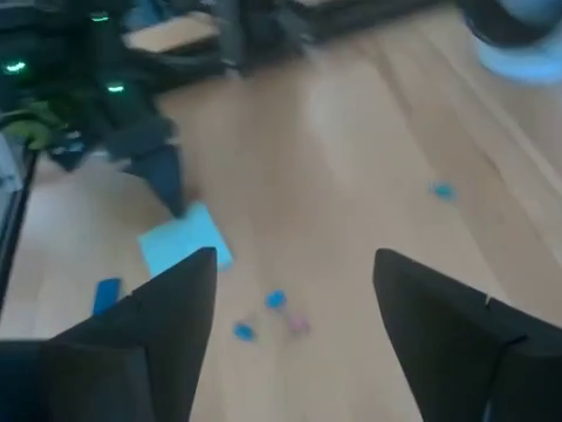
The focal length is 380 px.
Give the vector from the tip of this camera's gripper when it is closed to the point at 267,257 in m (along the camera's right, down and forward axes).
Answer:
(-0.018, 0.025, 0.250)

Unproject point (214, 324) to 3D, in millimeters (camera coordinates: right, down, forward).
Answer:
(-59, 99, 332)

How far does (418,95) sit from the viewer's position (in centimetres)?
43.6

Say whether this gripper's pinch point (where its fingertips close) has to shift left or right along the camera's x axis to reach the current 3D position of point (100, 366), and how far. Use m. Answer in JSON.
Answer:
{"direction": "left", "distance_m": 0.029}

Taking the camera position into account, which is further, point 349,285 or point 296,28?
point 296,28

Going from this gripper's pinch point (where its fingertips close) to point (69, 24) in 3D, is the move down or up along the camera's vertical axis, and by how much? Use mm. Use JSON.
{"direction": "up", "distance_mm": 166}

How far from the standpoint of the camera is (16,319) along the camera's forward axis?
0.37 metres

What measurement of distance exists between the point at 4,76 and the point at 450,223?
0.38 meters

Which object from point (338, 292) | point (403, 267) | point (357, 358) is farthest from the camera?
point (338, 292)

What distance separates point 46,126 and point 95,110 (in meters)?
0.05

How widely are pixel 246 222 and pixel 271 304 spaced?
0.303ft

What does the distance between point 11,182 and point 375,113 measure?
0.47 metres

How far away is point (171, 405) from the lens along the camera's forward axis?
77 mm

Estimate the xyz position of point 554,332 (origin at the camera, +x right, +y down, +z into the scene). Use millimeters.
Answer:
(46, 20, 66)

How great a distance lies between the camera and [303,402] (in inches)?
11.23

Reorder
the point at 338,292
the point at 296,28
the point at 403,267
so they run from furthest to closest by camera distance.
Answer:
the point at 296,28 > the point at 338,292 > the point at 403,267

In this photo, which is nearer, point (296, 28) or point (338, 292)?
point (338, 292)

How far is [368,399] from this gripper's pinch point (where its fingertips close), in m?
0.21

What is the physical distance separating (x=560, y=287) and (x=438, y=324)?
0.944ft

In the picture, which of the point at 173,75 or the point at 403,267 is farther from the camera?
the point at 173,75

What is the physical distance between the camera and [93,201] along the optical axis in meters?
0.44

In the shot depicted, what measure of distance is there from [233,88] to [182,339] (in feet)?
1.54

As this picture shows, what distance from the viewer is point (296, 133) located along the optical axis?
44.1 cm

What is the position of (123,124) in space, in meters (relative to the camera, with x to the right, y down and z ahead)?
(-0.133, -0.073, 0.313)

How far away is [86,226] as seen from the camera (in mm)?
424

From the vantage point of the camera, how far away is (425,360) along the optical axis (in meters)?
0.08

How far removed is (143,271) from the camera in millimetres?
376
